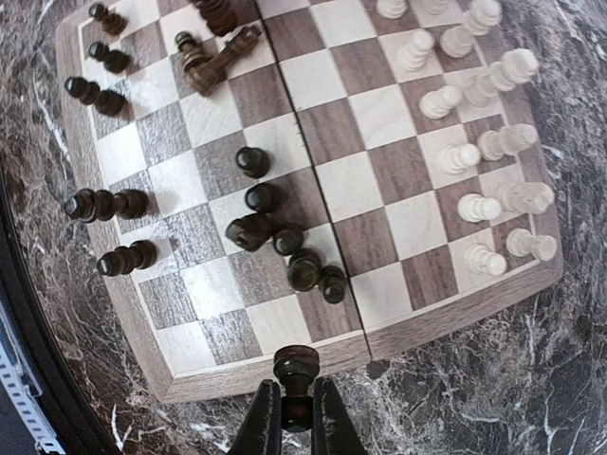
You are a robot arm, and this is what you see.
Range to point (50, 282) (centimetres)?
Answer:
20.7 centimetres
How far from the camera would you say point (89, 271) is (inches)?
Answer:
8.0 inches
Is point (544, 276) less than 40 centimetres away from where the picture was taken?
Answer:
yes
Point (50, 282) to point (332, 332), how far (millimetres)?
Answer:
219 millimetres
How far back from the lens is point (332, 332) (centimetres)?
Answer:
17.3 centimetres
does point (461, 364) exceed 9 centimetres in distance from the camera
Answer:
yes
